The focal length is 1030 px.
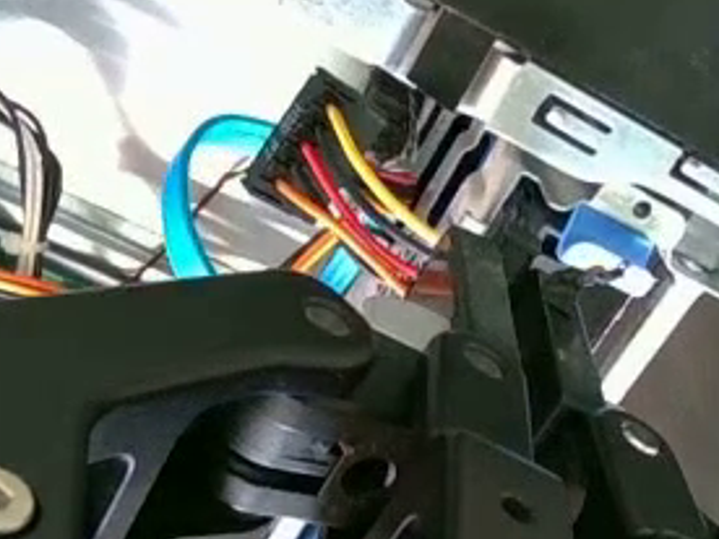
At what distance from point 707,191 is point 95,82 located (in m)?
0.22

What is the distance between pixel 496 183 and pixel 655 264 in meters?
0.03

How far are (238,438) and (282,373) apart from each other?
10 mm

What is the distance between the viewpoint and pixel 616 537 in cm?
10.8

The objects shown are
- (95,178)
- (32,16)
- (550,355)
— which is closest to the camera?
(550,355)

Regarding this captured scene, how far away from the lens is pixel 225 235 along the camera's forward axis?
0.35 metres

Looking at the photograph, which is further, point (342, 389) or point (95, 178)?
point (95, 178)

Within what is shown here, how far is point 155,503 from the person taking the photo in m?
0.11

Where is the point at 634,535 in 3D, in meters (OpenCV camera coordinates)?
(0.029, 0.028, 0.105)

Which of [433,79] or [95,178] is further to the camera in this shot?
[95,178]

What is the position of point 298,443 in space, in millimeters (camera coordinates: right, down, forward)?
(-6, 19, 110)

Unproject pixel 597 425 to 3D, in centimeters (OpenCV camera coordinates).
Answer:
(3.0, 2.0, 12.7)

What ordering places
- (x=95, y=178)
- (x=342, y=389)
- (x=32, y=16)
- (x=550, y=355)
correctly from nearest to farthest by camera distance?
(x=342, y=389), (x=550, y=355), (x=32, y=16), (x=95, y=178)

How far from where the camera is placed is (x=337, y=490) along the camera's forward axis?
11.2 cm

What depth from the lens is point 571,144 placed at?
161 mm

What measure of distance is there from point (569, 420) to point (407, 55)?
0.06 metres

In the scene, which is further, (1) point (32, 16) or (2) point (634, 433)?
(1) point (32, 16)

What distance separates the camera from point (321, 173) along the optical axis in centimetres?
18.9

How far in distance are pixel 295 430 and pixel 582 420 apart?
0.131 feet

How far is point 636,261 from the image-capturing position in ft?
0.58

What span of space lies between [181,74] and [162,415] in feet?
0.82

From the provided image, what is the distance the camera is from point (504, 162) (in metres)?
0.19

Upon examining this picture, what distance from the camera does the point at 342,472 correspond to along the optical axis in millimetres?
112
